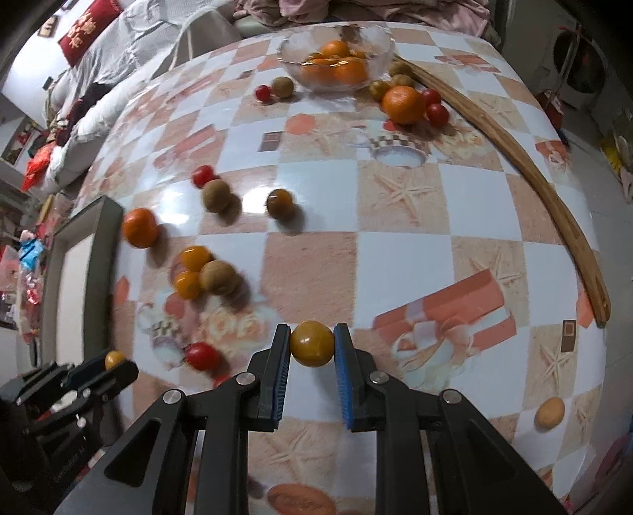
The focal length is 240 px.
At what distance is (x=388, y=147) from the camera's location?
182 millimetres

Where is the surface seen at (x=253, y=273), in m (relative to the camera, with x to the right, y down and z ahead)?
(-0.045, 0.011, 0.170)

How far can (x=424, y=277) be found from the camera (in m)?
0.15

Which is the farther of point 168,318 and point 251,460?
point 168,318

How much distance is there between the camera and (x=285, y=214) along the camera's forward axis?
0.17 meters

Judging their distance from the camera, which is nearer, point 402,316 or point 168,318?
point 402,316

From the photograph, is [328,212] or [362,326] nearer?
[362,326]

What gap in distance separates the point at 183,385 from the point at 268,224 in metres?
0.15

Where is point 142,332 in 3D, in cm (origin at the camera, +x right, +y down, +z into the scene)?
(-16.1, 6.8, 17.5)

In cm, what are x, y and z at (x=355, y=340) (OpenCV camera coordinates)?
(2.4, 5.1, 14.3)

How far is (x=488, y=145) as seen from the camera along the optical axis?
16.6 centimetres

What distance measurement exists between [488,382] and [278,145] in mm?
251

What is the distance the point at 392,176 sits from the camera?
17.3cm

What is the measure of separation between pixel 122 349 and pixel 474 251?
32.1 cm

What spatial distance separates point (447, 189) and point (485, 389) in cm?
14.6

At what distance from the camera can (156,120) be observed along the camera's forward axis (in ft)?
0.94

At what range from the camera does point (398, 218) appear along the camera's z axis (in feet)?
0.53

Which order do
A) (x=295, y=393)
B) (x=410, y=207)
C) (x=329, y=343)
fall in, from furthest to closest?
(x=410, y=207) > (x=295, y=393) > (x=329, y=343)

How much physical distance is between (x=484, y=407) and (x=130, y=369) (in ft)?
0.81

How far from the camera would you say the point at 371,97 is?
205 millimetres

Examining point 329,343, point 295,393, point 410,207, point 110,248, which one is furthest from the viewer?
point 110,248

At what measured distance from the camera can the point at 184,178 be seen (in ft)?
0.72

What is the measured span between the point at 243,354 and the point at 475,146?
256 millimetres
